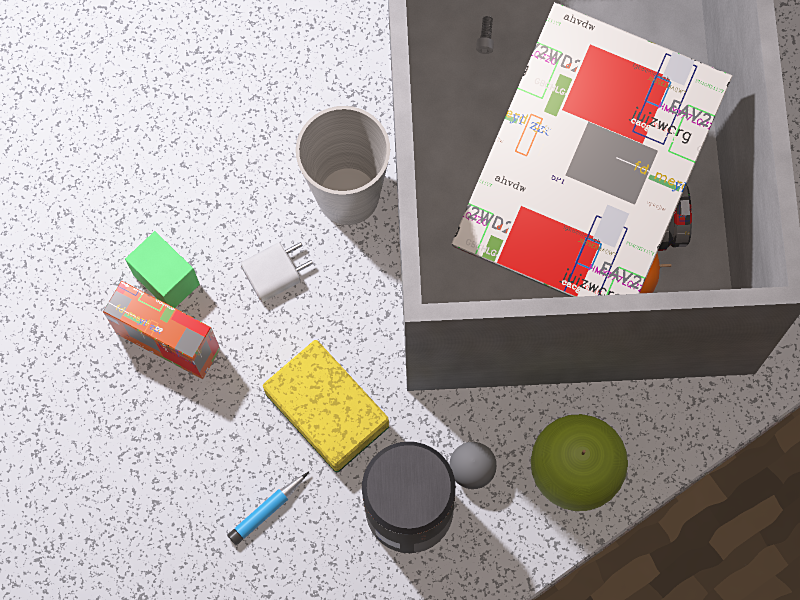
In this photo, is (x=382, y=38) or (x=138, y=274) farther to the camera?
(x=382, y=38)

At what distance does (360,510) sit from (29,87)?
491 millimetres

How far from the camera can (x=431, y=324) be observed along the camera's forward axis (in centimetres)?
133.4

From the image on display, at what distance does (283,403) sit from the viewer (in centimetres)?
150.0

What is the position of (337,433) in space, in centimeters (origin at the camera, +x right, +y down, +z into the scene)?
(-5.2, 11.2, 149.2)

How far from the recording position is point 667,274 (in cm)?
155.8

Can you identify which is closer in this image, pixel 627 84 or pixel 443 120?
pixel 627 84

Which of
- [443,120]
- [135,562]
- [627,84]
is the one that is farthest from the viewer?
[443,120]

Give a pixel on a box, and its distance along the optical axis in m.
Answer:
[591,158], 1.406 m

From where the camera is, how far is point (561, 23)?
140.8cm

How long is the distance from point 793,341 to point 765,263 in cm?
15.9

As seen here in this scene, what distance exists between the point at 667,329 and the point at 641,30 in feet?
1.192

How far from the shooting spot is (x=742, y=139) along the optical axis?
147.5 cm

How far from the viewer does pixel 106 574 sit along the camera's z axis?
1493 millimetres

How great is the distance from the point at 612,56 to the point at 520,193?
13.0 centimetres

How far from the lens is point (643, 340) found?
4.619 feet

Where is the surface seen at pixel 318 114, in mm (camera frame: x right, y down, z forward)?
(-68, -155, 1486)

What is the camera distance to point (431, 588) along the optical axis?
1487 millimetres

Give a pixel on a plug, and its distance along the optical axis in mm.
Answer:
(272,271), 1545 mm
